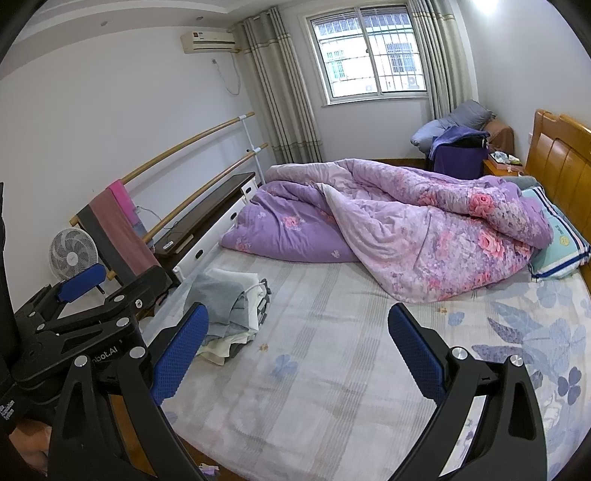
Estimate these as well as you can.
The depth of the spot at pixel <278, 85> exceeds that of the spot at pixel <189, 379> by 203 centimetres.
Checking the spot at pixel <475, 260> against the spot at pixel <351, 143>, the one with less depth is the spot at pixel <475, 260>.
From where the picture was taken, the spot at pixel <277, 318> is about 82 centimetres away.
